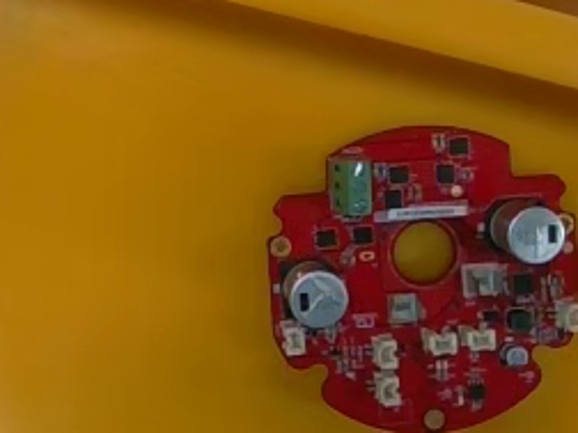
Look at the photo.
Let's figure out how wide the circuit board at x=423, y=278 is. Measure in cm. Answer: 9.0 centimeters
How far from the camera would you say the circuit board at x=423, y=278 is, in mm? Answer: 269 millimeters
